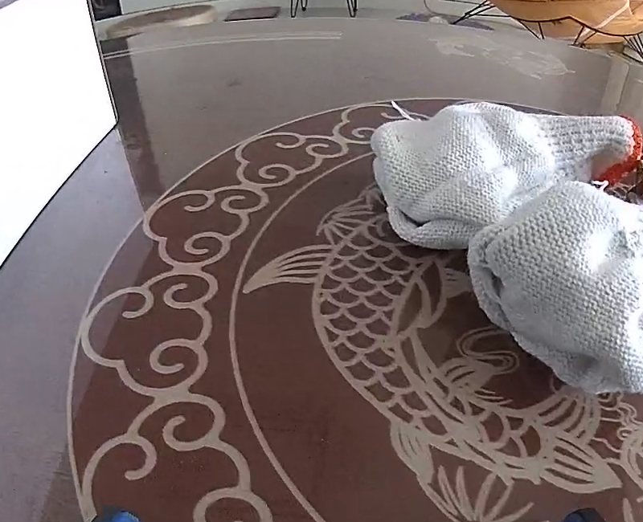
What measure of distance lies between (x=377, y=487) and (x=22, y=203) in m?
0.200

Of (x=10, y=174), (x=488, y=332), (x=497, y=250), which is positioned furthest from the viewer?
(x=10, y=174)

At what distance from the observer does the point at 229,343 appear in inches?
6.00

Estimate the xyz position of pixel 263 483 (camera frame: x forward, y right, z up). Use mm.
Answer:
(117, -15, -56)

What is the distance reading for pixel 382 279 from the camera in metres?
0.171

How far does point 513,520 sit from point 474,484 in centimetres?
1.4

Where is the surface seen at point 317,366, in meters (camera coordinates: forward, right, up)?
(0.144, -0.001, -0.031)

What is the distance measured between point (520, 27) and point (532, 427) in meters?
2.571

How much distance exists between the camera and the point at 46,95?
21.2cm

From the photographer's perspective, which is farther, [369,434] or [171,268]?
[171,268]

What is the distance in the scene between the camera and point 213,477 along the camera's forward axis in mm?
119

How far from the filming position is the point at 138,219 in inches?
8.12

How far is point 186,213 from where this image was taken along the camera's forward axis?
0.676 feet

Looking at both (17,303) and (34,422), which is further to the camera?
(17,303)

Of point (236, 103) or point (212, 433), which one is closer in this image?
point (212, 433)

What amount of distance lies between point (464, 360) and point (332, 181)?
0.105 m

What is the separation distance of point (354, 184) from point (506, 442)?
0.425ft

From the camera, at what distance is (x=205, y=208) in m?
0.208

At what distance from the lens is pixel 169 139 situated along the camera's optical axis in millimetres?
263

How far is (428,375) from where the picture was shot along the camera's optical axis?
140 mm

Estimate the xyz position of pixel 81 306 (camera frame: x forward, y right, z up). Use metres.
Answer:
(0.169, -0.089, -0.013)

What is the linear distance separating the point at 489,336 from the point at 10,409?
159 mm

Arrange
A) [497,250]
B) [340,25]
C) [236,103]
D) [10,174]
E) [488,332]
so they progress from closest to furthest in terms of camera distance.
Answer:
[497,250]
[488,332]
[10,174]
[236,103]
[340,25]
